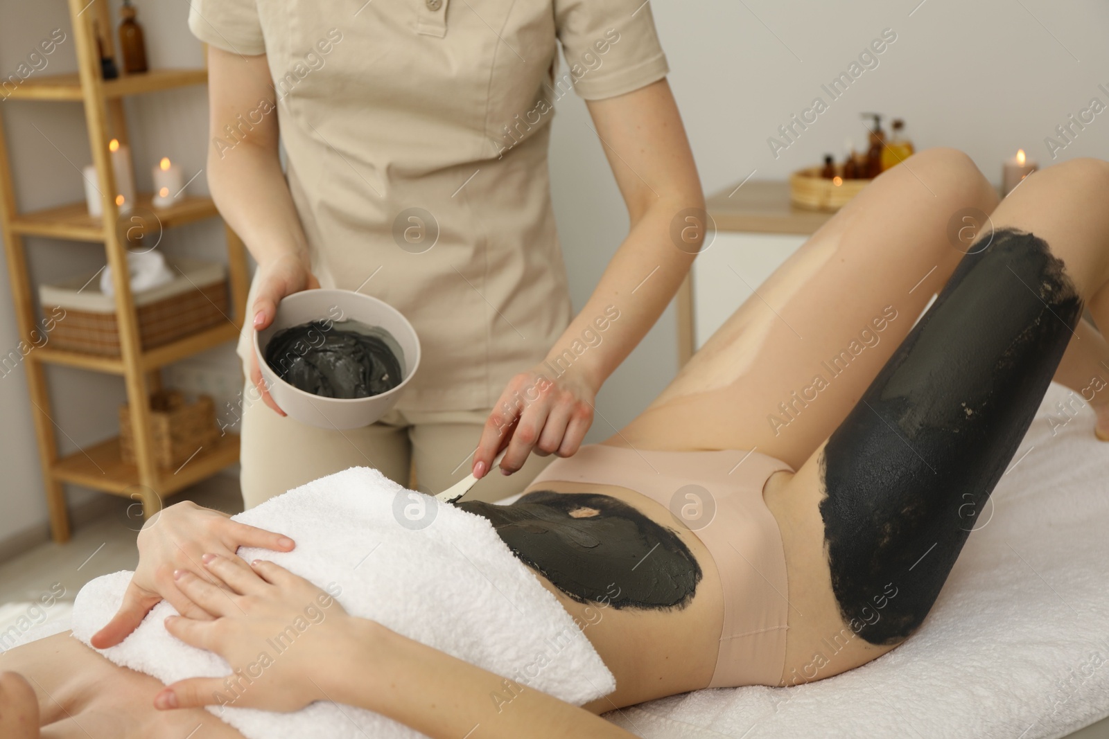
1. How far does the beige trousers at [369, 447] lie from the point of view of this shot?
Roughly 62.8 in
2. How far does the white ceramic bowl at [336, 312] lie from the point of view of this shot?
Roughly 59.5 in
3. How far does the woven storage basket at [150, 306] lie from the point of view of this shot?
Roughly 102.5 in
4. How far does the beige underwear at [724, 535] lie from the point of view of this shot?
Roughly 54.3 in
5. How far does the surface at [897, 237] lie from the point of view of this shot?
Roughly 60.0 in
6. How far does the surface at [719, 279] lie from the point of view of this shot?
Roughly 92.1 in
